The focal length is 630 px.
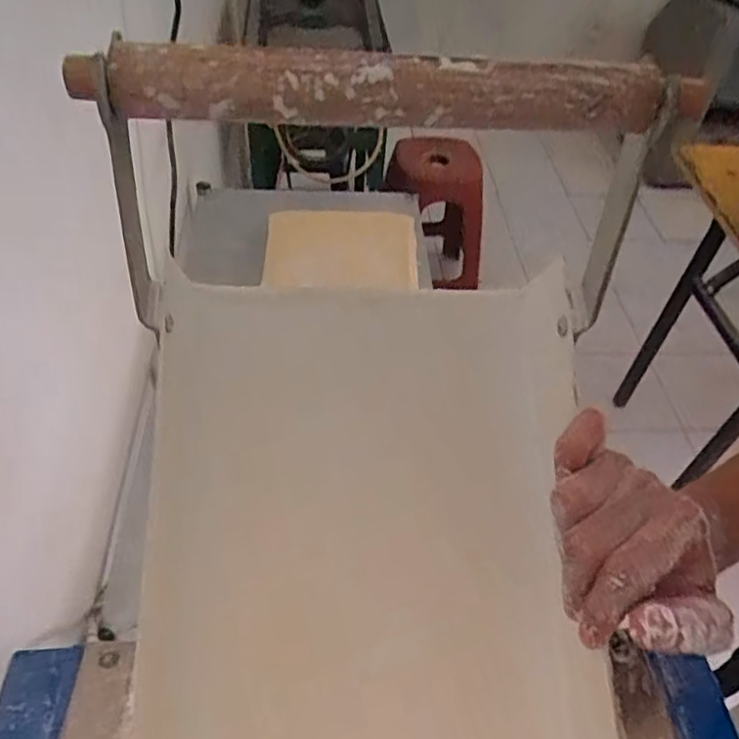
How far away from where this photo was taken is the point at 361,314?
431mm

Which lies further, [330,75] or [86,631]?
[86,631]

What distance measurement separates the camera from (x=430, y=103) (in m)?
0.263

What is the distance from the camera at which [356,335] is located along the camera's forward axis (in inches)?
17.41

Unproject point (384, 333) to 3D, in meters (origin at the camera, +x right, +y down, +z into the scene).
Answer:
(0.011, -0.025, 0.450)

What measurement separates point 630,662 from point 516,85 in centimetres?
28.6

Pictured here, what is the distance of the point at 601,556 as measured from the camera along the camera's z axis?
0.934ft

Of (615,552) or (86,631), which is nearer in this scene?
(615,552)

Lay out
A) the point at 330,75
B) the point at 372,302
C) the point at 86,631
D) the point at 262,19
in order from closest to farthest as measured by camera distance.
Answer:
the point at 262,19, the point at 330,75, the point at 372,302, the point at 86,631

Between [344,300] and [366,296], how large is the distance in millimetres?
15

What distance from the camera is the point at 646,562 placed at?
0.276 meters

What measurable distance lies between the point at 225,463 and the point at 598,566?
0.872ft

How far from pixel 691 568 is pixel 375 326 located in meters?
0.241

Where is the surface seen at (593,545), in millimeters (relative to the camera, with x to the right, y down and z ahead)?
(102, 80, 288)

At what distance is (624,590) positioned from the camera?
0.274 m

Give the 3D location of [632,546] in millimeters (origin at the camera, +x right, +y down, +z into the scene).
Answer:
(117, 79, 281)

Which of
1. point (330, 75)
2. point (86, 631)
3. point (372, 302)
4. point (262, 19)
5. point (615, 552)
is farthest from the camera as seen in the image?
point (86, 631)

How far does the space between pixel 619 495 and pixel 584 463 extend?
0.075 feet

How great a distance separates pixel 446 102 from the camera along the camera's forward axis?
0.864 ft

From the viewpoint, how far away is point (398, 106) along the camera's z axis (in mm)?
266

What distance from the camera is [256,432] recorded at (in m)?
0.451

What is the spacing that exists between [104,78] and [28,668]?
0.885 ft
